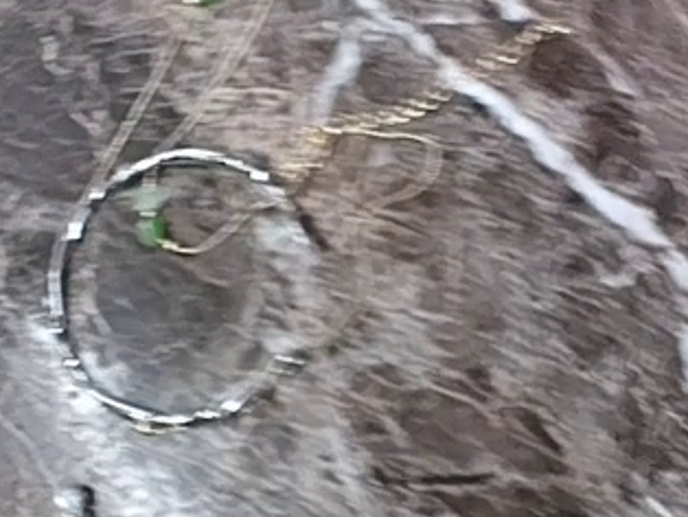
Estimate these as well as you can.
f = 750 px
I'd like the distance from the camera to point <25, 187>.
179 mm

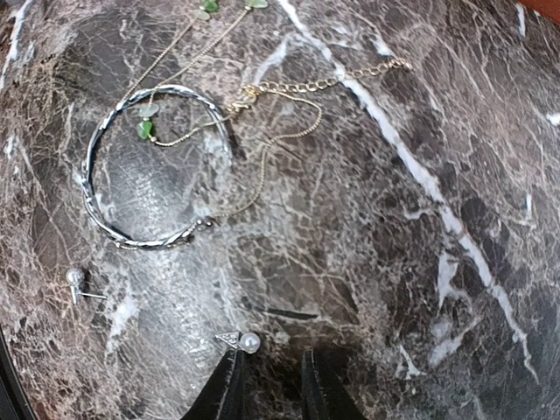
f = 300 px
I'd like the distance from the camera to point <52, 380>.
97 mm

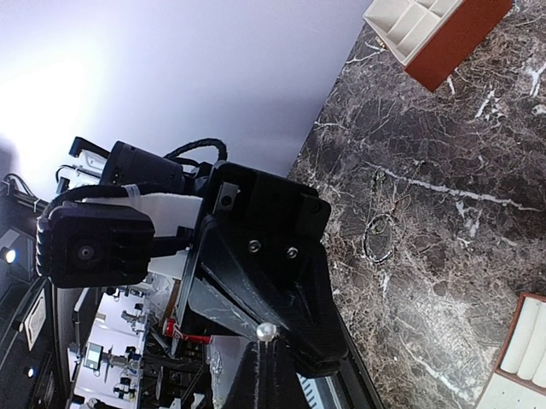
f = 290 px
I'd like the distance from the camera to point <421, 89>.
347 mm

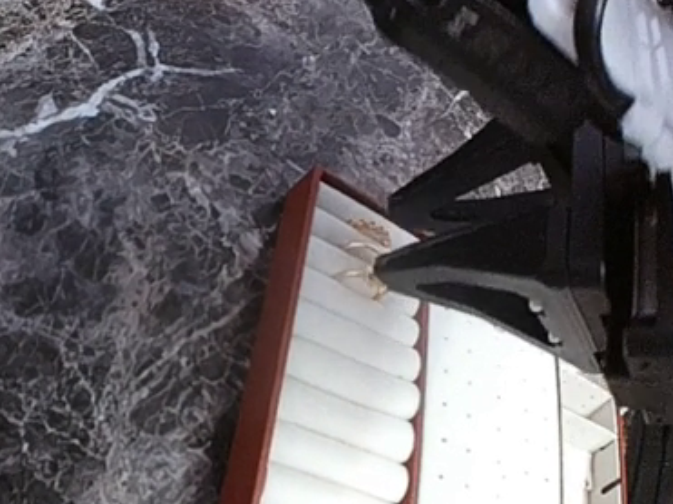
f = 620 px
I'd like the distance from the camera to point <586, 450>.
287 mm

